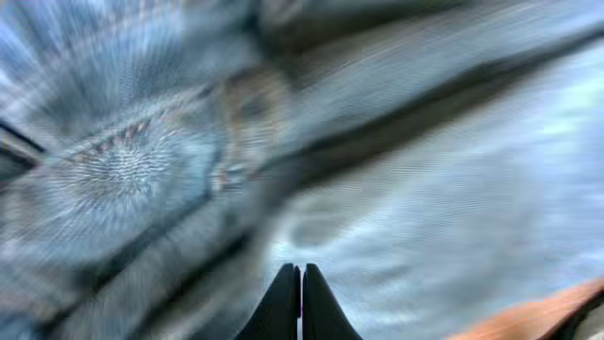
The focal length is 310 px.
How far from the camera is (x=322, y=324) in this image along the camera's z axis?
0.059 m
